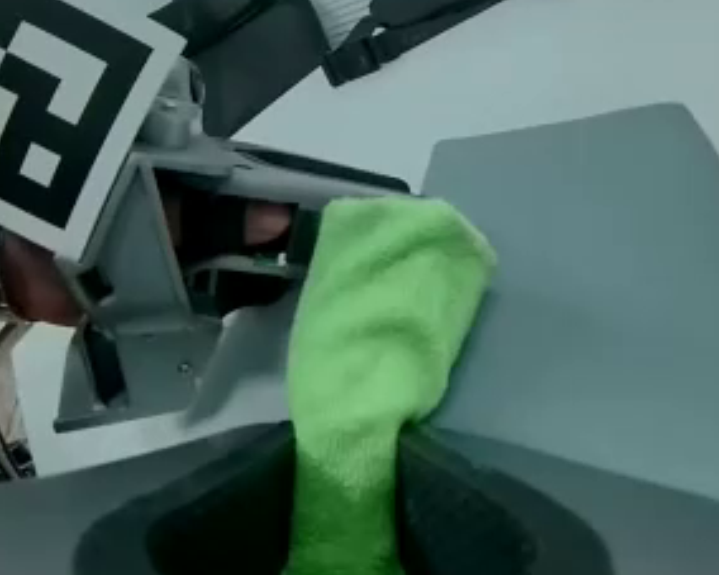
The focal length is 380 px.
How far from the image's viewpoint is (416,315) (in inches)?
4.39

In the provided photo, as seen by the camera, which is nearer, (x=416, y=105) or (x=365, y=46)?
(x=416, y=105)

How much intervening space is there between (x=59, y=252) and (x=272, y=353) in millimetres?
120

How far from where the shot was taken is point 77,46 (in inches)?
2.60

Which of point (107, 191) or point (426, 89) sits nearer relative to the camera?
point (107, 191)

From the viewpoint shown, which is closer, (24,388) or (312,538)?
(312,538)

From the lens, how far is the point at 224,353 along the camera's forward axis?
20.4 centimetres

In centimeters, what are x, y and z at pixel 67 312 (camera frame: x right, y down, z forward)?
(-10.5, 1.2, 11.7)

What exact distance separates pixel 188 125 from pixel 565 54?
0.320 meters

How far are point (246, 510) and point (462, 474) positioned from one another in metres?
0.046

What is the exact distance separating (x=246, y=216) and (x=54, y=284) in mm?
72

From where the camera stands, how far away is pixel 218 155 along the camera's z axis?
113 mm

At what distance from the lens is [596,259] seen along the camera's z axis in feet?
0.422

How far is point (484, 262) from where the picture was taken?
0.422 feet

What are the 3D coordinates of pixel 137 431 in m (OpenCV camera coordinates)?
(-0.121, 0.082, 0.189)

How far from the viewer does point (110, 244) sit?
8.8cm

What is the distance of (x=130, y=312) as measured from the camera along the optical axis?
9.7 cm
